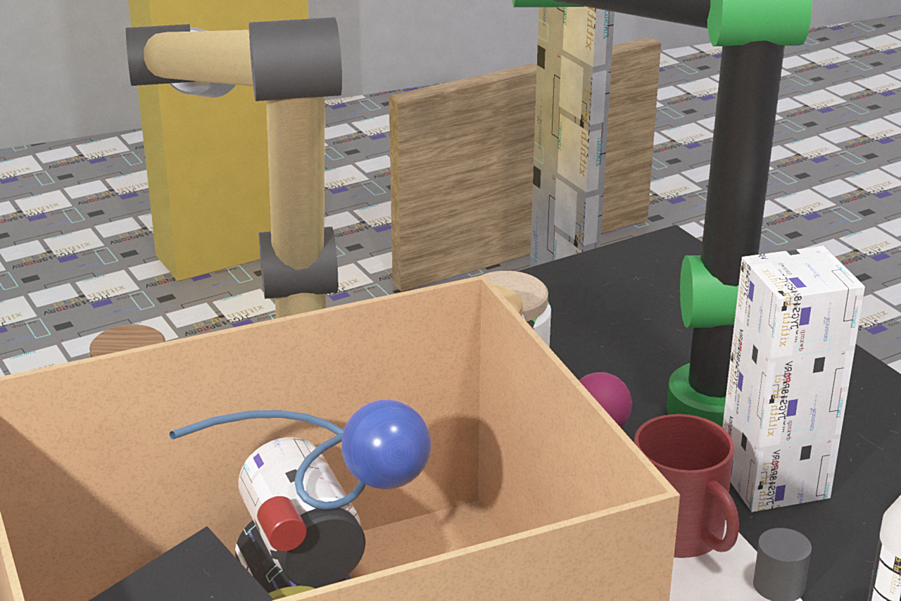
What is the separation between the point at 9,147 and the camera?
379.8cm

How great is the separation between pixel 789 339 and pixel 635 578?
1.021 ft

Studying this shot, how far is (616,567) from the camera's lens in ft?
3.189

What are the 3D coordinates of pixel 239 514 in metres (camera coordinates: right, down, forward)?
(-0.166, 0.168, 1.211)

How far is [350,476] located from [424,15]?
2.942 meters

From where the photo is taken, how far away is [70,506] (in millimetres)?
1144

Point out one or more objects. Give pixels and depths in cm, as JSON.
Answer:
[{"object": "cylinder", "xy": [281, 523], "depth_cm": 103.8}]

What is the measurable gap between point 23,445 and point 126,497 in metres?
0.095

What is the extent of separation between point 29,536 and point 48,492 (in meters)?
0.040

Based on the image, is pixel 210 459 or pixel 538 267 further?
pixel 538 267

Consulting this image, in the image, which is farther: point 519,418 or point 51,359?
point 51,359

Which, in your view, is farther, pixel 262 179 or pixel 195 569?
pixel 262 179

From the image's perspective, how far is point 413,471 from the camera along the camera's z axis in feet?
3.553

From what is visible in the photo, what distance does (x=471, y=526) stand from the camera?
1275 mm

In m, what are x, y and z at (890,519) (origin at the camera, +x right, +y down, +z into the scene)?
(0.320, 0.159, 1.118)

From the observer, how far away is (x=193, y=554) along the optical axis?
42.17 inches

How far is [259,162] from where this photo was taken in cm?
320.1

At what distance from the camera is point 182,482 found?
1174 millimetres
